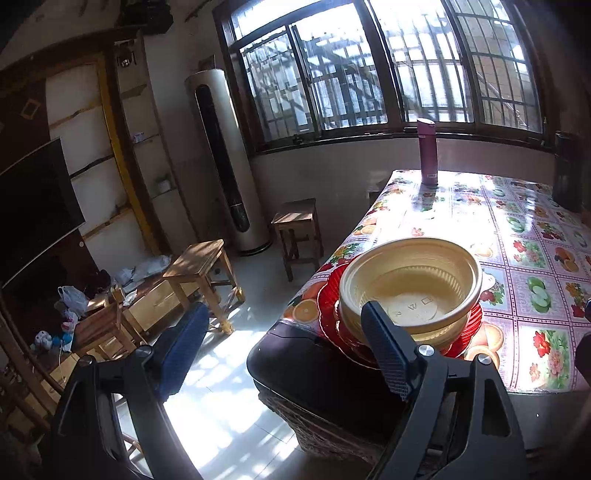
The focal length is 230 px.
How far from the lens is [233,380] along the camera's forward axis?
987mm

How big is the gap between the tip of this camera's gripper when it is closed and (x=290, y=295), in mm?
1407

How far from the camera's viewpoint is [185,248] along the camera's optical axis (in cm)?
184.8

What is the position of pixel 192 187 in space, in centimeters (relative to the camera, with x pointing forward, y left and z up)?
(180.3, 78.1, 47.0)

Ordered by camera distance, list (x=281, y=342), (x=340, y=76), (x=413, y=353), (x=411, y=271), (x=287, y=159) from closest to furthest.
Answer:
(x=413, y=353) → (x=411, y=271) → (x=281, y=342) → (x=340, y=76) → (x=287, y=159)

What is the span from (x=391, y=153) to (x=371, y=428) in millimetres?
1552

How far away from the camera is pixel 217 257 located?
128.4 centimetres

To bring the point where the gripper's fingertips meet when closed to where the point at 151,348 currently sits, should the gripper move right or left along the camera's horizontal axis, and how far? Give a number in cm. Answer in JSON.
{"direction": "left", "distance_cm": 5.1}

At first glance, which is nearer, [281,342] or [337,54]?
[281,342]

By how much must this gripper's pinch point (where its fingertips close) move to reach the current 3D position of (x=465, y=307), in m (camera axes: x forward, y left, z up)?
(-0.009, -0.131, -0.013)

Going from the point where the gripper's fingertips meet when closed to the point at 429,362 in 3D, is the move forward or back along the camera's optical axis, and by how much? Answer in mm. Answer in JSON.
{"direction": "back", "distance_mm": 72}

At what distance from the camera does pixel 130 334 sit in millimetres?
1041

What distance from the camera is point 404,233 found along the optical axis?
42.2 cm

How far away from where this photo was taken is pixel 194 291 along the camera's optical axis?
1601 mm

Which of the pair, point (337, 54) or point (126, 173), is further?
point (126, 173)

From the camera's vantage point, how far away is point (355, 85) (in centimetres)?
133.2

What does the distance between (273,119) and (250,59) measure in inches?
26.83

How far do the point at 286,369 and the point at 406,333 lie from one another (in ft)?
0.621

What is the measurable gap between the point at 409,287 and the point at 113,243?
1.908m

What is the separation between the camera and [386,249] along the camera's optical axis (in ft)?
0.800

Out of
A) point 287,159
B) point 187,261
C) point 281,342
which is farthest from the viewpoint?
point 287,159

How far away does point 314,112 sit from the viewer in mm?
1599

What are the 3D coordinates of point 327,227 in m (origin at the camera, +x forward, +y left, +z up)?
(1.939, -0.376, 0.127)

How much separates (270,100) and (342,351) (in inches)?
83.11

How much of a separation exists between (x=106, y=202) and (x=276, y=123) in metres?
1.612

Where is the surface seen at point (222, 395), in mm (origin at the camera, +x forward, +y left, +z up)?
(908, 301, -754)

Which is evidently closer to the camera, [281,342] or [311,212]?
[281,342]
